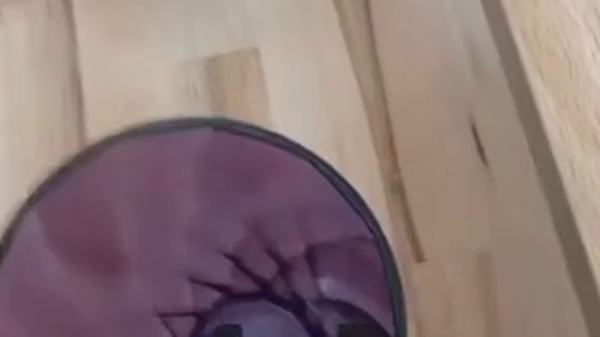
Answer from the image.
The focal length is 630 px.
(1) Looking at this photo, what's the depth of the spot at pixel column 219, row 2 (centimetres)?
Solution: about 33.4 centimetres
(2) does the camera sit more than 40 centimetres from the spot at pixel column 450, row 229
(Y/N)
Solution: N
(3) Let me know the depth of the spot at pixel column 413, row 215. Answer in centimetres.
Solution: about 29.3 centimetres
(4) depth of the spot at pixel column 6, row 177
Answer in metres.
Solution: about 0.303 metres
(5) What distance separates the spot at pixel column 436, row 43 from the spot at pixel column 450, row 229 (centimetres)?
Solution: about 9.4 centimetres
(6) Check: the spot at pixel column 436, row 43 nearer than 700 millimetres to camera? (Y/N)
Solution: Y
